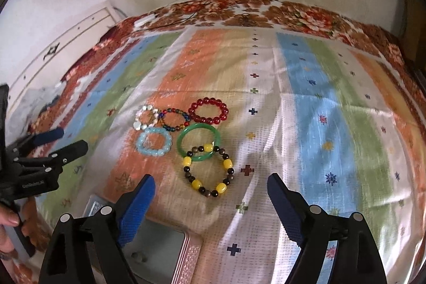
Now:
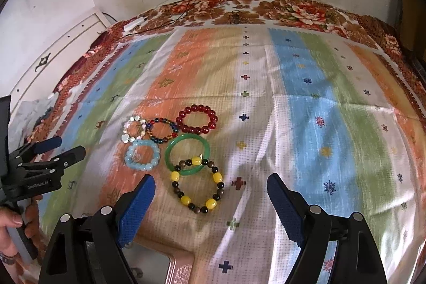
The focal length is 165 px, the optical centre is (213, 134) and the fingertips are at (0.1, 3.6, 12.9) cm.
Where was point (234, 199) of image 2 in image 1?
[243, 184]
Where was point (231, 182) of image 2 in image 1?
[240, 169]
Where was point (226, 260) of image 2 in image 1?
[234, 243]
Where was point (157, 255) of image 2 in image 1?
[170, 233]
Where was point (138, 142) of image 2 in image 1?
[150, 130]
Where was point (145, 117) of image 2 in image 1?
[157, 107]
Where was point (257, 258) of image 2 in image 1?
[264, 242]
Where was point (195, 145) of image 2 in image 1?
[206, 134]
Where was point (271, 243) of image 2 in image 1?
[278, 227]
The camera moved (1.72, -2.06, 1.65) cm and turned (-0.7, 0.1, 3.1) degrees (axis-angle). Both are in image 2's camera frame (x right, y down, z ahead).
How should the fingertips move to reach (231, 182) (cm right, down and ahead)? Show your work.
Same point in image 1: (240, 169)
Lens distortion: small
Corrected for the turn = (240, 169) rotated by (0.7, -0.1, -3.1) degrees = (241, 165)
Parallax in y = 165 − 182 = -17 px
Pixels from centre = 165 − 134 = 31 px
Depth = (focal length × move down − pixels from centre × move ahead) ÷ parallax = (165 × (-2.06) − 31 × 1.65) ÷ (-17) = (-339.9 − 51.15) ÷ (-17) = -391.05 ÷ (-17) = 23.0 cm
Right of the camera ≈ 2.6 cm
Down from the camera ≈ 6.9 cm
Offset = (right, down, depth) − fingertips = (2.6, 6.9, 23.0) − (0.1, 3.6, 12.9) = (2.5, 3.3, 10.1) cm
Between the fingers? no
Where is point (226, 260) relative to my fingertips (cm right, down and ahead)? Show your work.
Same point in image 1: (234, 243)
Lens distortion: too large to triangulate
Depth by eye ≈ 15.4 cm
Right of the camera ≈ 1.5 cm
Down from the camera ≈ 15.0 cm
Offset = (right, down, depth) − fingertips = (1.5, 15.0, 15.4) − (0.1, 3.6, 12.9) = (1.4, 11.4, 2.5) cm
Between the fingers? no
